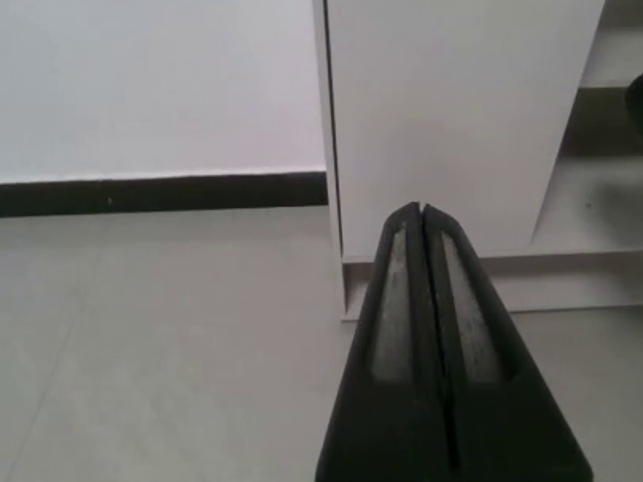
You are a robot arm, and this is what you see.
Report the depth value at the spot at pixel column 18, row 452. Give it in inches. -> about 23.7 in
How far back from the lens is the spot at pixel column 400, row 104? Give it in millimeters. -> about 441 mm
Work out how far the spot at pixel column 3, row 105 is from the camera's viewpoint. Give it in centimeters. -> about 71.2 cm
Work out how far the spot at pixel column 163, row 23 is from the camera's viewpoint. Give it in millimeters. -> about 635 mm
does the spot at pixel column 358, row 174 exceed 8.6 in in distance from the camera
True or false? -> true
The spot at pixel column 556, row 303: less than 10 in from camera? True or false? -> false
